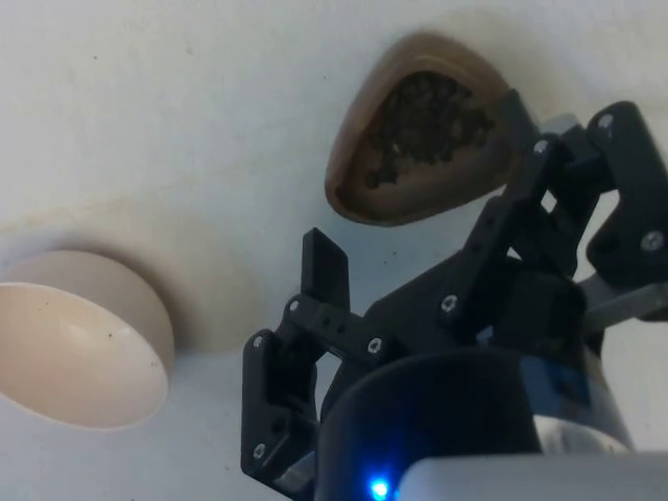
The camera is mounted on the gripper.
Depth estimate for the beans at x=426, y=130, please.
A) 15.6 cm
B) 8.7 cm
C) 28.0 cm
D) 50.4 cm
C) 28.0 cm

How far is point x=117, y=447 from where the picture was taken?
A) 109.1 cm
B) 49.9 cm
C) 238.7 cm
B) 49.9 cm

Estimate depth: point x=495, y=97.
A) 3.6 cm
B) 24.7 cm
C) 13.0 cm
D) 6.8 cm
B) 24.7 cm

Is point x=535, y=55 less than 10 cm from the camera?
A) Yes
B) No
B) No

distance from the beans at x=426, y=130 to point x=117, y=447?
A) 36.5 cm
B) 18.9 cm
A) 36.5 cm

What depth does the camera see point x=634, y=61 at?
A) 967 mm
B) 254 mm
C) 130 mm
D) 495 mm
B) 254 mm

